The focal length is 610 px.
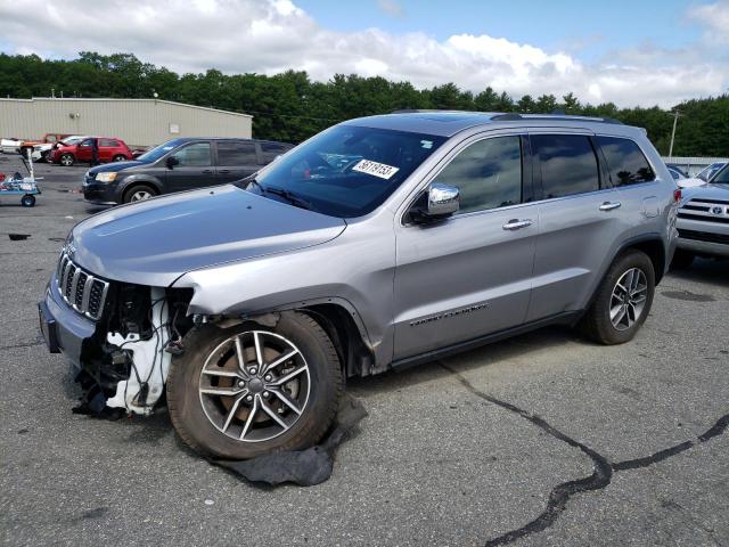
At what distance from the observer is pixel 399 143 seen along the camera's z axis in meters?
4.10

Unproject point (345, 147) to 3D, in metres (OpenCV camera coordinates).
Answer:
(-0.13, -0.89, 4.35)

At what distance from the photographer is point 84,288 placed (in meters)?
3.17

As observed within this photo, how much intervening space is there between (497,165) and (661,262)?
7.32 feet

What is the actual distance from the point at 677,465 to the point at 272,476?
7.17 ft

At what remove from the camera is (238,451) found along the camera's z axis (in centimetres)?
310

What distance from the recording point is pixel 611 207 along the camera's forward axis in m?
4.75

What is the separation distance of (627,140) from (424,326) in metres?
2.75

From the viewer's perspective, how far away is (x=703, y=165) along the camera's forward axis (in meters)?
47.3

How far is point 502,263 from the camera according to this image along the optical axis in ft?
13.3

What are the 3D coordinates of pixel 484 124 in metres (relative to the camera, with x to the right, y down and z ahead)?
(0.81, -1.00, 4.13)

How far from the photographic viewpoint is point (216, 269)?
296cm

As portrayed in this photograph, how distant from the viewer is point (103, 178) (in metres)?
12.0

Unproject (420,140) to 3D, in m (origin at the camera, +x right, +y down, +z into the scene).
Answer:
(0.37, -0.87, 4.02)

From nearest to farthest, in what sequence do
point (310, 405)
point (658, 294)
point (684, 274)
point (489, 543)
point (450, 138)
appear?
point (489, 543)
point (310, 405)
point (450, 138)
point (658, 294)
point (684, 274)

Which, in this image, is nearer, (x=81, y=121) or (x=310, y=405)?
(x=310, y=405)

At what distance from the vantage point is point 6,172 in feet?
65.6

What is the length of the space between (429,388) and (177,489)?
73.5 inches

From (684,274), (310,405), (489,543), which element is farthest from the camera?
(684,274)

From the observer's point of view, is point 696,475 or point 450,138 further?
point 450,138

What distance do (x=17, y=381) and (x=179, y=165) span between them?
29.4 ft

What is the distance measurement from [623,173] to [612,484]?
9.32ft

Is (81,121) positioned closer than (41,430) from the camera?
No
